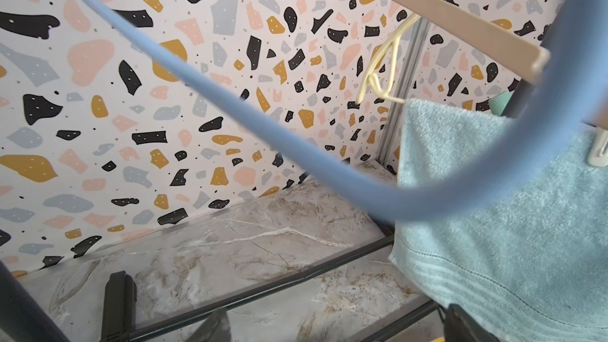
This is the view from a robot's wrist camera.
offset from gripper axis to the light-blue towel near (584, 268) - 25.7 cm to the right and 12.4 cm down
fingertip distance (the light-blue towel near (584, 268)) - 31.8 cm
